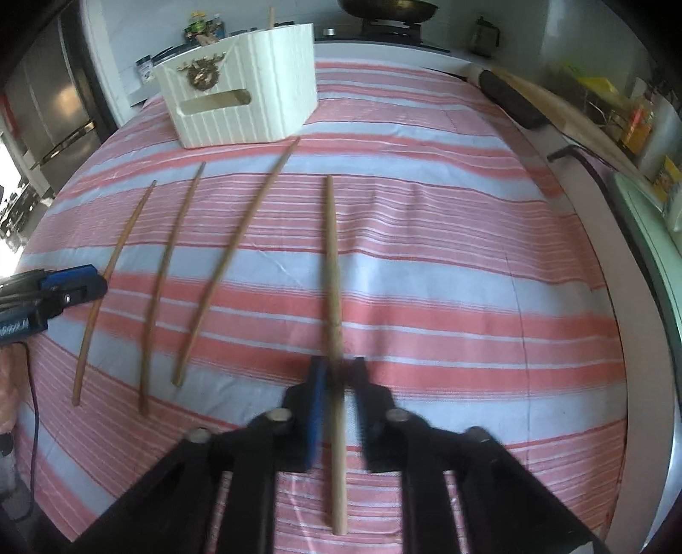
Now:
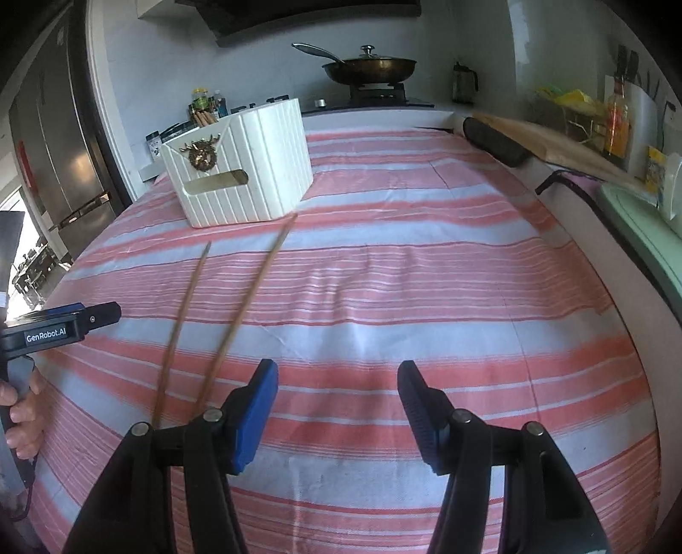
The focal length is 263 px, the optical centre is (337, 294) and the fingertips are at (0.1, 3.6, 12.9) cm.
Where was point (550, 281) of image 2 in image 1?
[550, 246]
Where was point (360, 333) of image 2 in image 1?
[364, 265]
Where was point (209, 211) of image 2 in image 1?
[205, 131]
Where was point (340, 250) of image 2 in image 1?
[344, 178]
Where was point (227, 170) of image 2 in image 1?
[229, 89]
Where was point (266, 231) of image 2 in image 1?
[265, 153]
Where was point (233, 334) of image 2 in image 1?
[229, 258]
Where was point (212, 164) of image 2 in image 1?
[213, 83]
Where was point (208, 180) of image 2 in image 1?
[206, 99]
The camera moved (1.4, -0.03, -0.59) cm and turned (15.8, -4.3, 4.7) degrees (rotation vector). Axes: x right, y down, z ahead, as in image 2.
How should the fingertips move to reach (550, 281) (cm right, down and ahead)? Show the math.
In image 1: (550, 246)
Lens distortion: too large to triangulate
Depth by eye ~ 15.6 cm
Right of the camera ~ 16.8 cm
Down from the camera ~ -1.0 cm
Offset = (right, down, depth) - fingertips = (16.8, -1.0, 15.6) - (0.1, 3.6, 12.9) = (16.7, -4.6, 2.7) cm
Would closing now pinch that exact spot? no
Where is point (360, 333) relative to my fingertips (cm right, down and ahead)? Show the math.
In image 1: (364, 265)
Lens distortion: small
Corrected for the turn = (364, 265) rotated by (-15.8, 4.3, -4.7) degrees = (385, 335)
Parallax in x = 385 - 360 = 25 px
Pixels from centre = 385 - 337 = 48 px
Depth = (focal length * move right - pixels from centre * move ahead) / parallax = (263 * 1.4 - 48 * (-0.59)) / 25 = (368.2 - (-28.32)) / 25 = 396.52 / 25 = 15.9 cm
Right of the camera = (x - centre x) * depth / focal length = (360 - 337) * 15.9 / 263 = 1.4 cm
Down from the camera = (y - centre y) * depth / focal length = (333 - 294) * 15.9 / 263 = 2.4 cm
Offset = (right, down, depth) - fingertips = (1.4, 2.4, 15.9) - (0.1, 3.6, 12.9) = (1.3, -1.2, 3.0) cm
Would closing now pinch that exact spot? no
